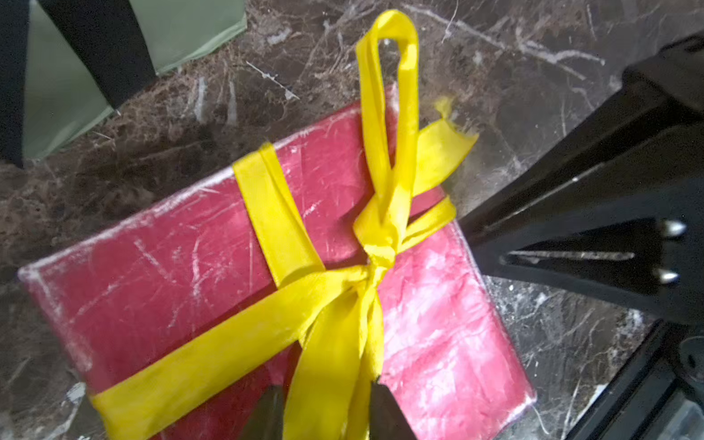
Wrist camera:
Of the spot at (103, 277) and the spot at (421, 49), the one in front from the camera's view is the spot at (103, 277).
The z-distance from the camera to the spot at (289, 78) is 177 mm.
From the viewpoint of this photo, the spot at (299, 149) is 99 mm away.
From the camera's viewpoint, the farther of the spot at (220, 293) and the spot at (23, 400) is the spot at (23, 400).
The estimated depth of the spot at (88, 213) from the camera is 140 mm.
